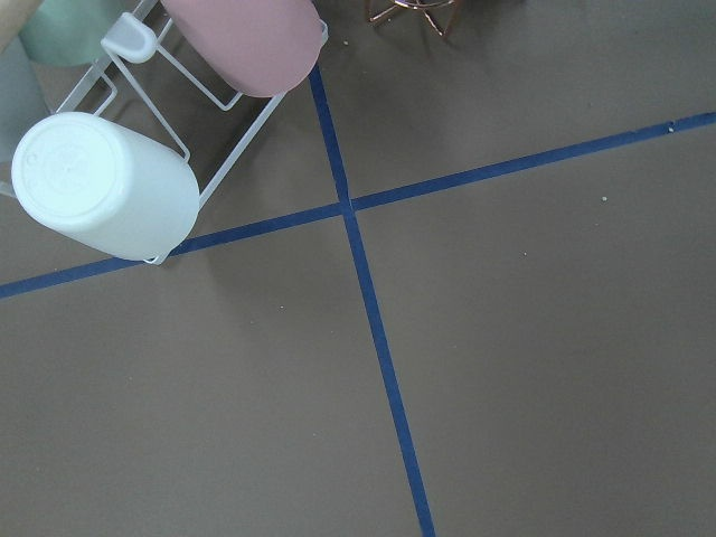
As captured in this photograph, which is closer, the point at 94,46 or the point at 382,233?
the point at 94,46

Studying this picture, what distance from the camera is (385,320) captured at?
1.333 feet

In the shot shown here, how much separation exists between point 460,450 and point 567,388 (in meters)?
0.096

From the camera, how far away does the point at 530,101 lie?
414 millimetres

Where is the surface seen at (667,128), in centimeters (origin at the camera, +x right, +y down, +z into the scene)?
(24.6, -11.4, 41.3)

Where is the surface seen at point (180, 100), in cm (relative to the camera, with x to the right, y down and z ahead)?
(-14.1, -13.6, 41.3)

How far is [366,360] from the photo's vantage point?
40.5 cm

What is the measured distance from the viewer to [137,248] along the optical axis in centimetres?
29.9

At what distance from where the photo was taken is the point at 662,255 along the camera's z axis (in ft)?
1.340

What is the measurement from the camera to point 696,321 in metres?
0.406

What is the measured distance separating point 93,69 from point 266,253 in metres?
0.198

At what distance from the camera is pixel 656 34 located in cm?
41.7

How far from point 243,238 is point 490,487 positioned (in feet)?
0.890

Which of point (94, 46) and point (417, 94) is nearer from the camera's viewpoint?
point (94, 46)

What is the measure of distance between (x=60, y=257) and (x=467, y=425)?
343 millimetres

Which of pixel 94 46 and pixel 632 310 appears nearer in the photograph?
pixel 94 46

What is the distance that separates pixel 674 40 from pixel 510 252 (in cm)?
21.8

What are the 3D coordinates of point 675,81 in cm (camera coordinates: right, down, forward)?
(25.4, -15.3, 41.5)

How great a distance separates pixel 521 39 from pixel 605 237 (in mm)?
172

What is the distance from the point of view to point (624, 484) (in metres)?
0.400

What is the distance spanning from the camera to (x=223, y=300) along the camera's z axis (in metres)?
0.407
